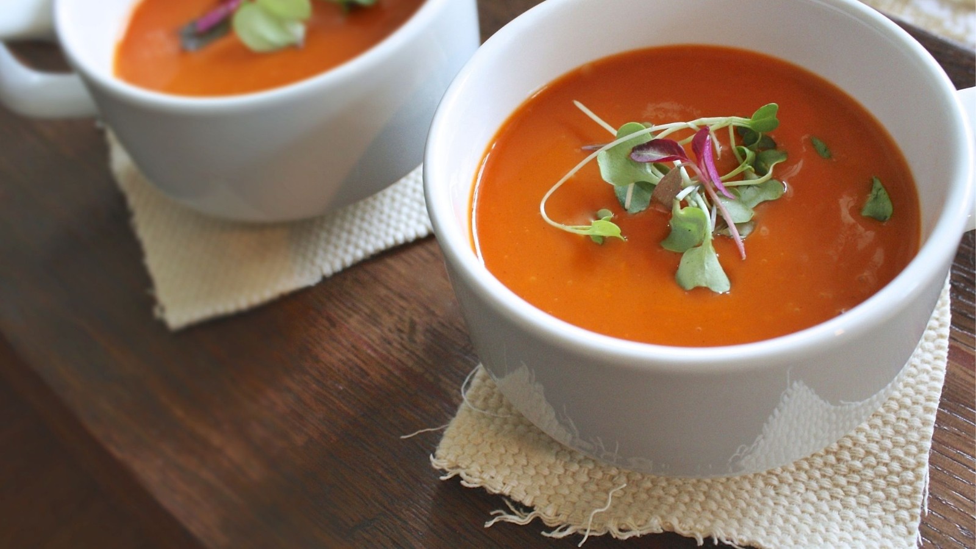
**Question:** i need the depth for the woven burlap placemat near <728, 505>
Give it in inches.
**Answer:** 12.4 inches

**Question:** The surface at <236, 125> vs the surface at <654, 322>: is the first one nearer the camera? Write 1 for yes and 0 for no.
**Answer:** 0

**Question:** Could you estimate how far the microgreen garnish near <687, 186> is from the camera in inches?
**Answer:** 12.3 inches

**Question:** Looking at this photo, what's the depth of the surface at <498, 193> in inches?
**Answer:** 12.9 inches

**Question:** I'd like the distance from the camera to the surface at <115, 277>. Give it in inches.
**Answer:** 16.6 inches

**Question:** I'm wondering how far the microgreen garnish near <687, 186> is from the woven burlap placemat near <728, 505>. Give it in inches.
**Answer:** 2.9 inches

